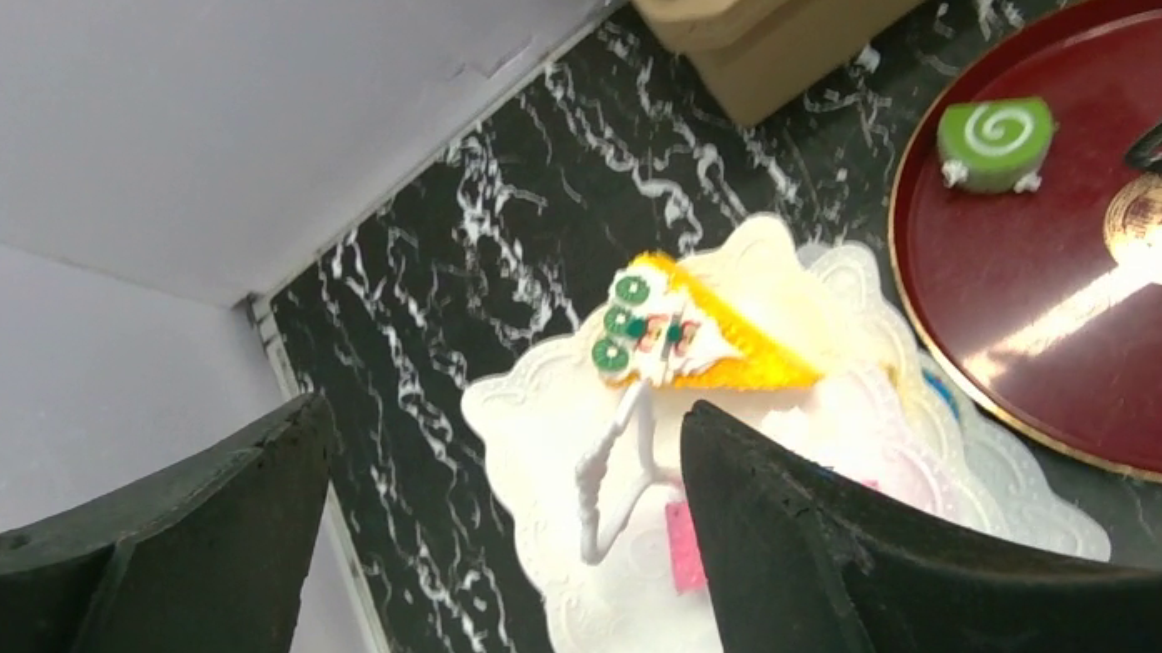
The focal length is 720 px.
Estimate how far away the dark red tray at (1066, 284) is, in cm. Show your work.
Real span: about 27.7 cm
Edge pixels: (1062, 10), (1062, 450)
Span in pixels = 450 - 10 = 440 px
Distance from the camera = focal length * real span / span in pixels = 720 * 27.7 / 440 = 45.3 cm
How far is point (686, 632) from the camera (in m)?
0.245
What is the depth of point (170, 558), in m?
0.079
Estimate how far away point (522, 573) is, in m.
0.558
